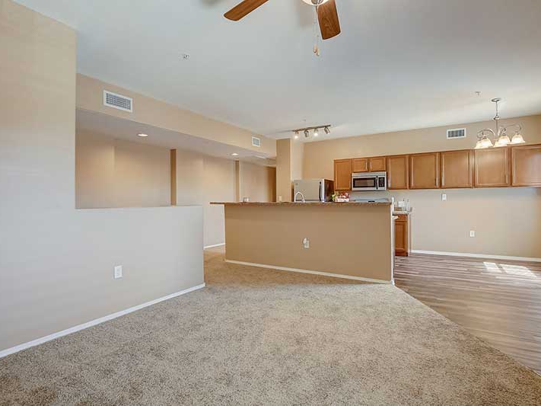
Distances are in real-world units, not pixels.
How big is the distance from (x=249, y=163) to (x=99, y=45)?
6.09m

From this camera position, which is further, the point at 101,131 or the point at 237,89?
the point at 101,131

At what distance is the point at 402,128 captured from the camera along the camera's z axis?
6235 mm

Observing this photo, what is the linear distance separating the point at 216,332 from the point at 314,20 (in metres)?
2.83

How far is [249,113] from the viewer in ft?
16.7

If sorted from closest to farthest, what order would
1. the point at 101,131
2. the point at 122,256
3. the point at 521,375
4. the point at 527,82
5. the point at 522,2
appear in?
the point at 521,375
the point at 522,2
the point at 122,256
the point at 527,82
the point at 101,131

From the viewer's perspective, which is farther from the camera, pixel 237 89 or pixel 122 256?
pixel 237 89

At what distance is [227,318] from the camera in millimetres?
2846

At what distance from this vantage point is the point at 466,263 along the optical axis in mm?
5168

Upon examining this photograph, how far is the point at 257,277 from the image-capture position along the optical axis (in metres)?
4.36

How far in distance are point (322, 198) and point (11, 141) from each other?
5448 mm

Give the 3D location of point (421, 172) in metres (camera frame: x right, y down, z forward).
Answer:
(3.17, -0.64, 6.05)

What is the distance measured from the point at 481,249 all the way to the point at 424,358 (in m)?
4.85

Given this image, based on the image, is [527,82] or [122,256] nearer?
[122,256]

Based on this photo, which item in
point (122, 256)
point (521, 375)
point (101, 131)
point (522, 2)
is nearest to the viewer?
point (521, 375)

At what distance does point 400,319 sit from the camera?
9.12ft

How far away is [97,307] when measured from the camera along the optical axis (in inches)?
111

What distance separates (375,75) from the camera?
11.7ft

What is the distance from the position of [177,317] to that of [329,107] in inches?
151

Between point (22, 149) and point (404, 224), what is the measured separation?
5.99m

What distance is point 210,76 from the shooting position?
362 centimetres

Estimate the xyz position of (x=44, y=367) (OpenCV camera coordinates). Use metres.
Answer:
(-1.57, 1.14, 2.05)

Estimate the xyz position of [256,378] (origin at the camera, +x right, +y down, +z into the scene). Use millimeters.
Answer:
(-86, 1128, 1868)
